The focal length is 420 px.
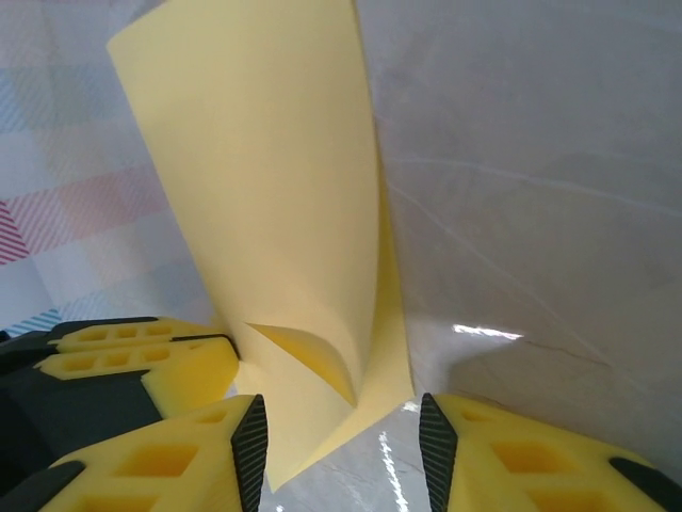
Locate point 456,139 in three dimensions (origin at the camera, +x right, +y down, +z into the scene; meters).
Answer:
(0.020, -0.019, 0.069)

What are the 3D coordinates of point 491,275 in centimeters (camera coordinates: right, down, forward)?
(2.7, 0.3, 7.4)

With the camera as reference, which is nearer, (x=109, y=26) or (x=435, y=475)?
(x=435, y=475)

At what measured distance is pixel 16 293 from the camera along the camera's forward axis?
601 millimetres

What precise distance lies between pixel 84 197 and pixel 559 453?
0.271m

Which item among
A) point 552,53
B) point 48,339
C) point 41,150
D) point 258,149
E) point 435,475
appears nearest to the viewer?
point 552,53

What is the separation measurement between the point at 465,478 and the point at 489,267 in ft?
0.112

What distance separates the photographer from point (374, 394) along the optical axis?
4.45 inches

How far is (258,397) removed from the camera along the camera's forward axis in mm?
87

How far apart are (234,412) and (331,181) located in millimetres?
52

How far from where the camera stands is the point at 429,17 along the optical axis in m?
0.064

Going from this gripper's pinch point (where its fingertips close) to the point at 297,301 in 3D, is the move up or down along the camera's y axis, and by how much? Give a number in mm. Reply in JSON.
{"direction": "up", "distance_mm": 22}

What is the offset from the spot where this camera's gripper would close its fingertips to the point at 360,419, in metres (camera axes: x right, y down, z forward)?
(0.006, 0.013, 0.031)

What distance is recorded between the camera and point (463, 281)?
0.079 meters

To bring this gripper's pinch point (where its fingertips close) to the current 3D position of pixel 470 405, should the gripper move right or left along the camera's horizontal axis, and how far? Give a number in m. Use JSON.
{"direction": "right", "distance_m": 0.025}

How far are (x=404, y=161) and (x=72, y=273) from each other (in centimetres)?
39.8

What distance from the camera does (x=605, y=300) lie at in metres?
0.062

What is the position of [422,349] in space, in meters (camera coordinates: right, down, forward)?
(0.019, 0.020, 0.093)

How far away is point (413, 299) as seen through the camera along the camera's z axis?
0.293ft

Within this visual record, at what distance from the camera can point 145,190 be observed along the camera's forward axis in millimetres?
175

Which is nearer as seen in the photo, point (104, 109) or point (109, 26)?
point (109, 26)

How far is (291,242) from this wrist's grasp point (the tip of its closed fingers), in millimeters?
46

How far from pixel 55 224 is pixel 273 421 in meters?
0.291

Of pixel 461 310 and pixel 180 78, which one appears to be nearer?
pixel 461 310

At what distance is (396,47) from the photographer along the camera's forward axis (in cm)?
7.0

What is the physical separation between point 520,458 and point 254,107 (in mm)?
93

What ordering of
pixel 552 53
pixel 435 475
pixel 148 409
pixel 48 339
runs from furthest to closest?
pixel 48 339 > pixel 148 409 > pixel 435 475 > pixel 552 53
